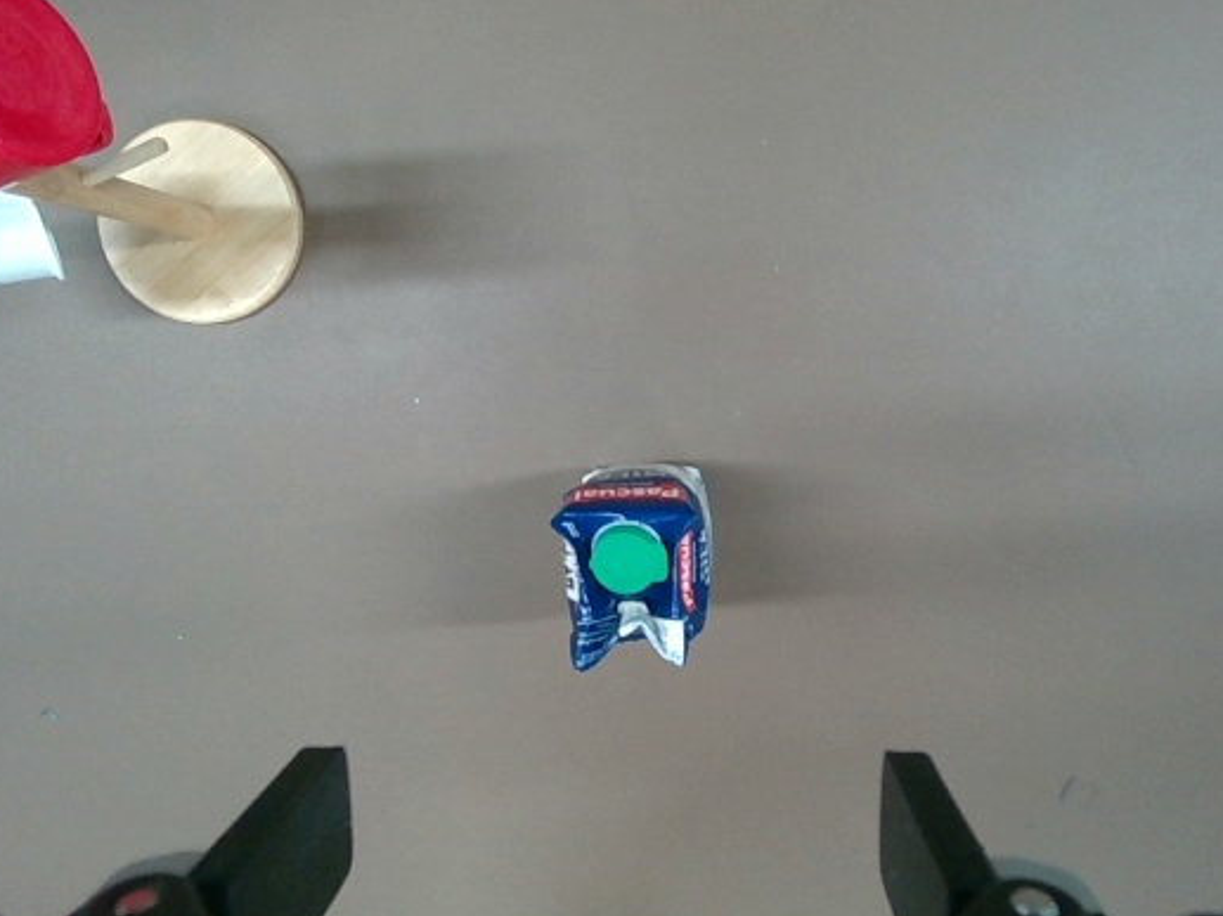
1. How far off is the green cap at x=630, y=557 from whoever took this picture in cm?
41.1 centimeters.
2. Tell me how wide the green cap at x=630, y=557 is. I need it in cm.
3.5 centimeters.
